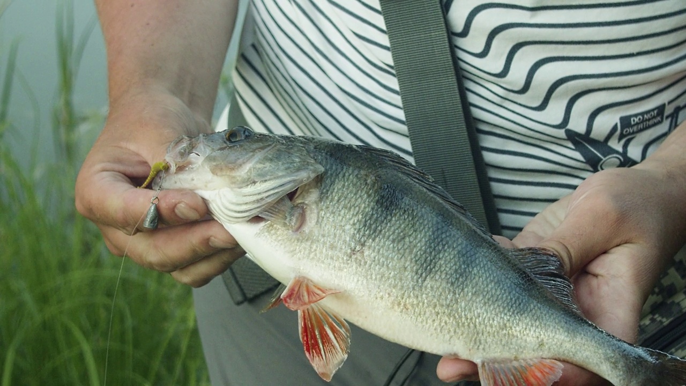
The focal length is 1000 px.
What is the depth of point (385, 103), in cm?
58.3
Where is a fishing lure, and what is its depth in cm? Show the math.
Pixel: (155, 199)
Edges: (149, 229), (158, 162)
Apparent size = √((158 - 149)² + (229 - 162)²) = 68 px
True size ≈ 3.3 cm
Distance from the camera = focal length · true size / apparent size = 1000 · 3.3 / 68 = 48.5 cm
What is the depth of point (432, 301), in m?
0.494
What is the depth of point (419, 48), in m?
0.554
